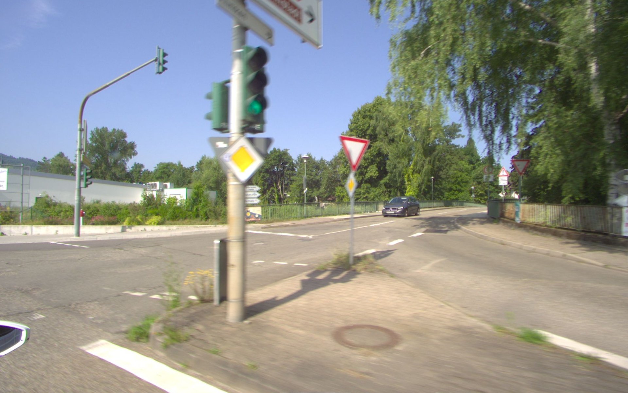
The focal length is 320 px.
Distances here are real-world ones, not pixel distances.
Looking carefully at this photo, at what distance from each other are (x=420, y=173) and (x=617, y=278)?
126 feet

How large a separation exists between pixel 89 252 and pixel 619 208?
1597cm

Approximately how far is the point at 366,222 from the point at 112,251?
13505 millimetres

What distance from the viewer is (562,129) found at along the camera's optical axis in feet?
36.1

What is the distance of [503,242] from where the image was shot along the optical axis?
10657 millimetres

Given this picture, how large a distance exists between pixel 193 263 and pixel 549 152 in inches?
490

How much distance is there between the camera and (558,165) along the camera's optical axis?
11.1 metres

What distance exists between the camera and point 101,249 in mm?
11011

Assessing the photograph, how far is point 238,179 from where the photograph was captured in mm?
3879

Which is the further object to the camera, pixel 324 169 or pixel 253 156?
pixel 324 169

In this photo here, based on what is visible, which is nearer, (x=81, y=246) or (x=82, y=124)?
(x=81, y=246)

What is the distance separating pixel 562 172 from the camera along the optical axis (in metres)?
12.0

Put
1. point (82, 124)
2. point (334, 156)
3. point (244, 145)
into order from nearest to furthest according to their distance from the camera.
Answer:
point (244, 145), point (82, 124), point (334, 156)

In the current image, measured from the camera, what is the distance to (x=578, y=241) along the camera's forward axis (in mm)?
10083

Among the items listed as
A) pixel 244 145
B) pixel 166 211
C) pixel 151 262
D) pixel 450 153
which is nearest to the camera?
pixel 244 145

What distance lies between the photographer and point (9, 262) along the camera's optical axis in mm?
8862

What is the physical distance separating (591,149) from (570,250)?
3919 mm

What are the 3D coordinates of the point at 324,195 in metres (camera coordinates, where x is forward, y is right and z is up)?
(59.84, 1.89, 1.25)

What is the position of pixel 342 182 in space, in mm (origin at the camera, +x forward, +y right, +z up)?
(55364, 4808, 3221)

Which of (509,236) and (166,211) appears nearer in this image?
(509,236)

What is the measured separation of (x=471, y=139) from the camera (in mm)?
16219

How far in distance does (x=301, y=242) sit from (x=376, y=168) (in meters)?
35.8

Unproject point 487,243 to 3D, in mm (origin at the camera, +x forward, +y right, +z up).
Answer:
(10878, 5875, -1340)
